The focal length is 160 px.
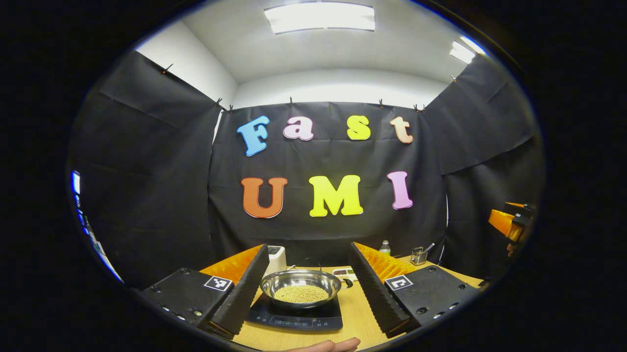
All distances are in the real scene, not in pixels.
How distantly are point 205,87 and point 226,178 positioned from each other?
1.699 meters

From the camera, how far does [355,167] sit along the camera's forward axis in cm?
100.9

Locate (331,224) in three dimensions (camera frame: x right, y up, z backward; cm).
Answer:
(11.8, -32.6, -91.8)

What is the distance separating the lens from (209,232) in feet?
2.708

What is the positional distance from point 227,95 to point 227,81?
0.346 metres

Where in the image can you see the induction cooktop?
(294, 319)

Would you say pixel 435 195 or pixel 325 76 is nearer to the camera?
pixel 435 195

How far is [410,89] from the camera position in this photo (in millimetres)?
1657

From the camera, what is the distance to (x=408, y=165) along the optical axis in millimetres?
947

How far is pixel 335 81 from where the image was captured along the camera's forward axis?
74.21 inches

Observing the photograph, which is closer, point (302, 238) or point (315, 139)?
point (302, 238)

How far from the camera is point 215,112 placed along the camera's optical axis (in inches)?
41.94

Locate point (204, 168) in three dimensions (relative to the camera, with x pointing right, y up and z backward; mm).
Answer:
(-762, 73, -912)

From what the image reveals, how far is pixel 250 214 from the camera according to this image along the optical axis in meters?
0.931

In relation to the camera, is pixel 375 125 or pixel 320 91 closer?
pixel 375 125

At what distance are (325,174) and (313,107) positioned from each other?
0.667 metres

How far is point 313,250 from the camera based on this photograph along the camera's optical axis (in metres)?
0.873

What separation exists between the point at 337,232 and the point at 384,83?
238.8 cm
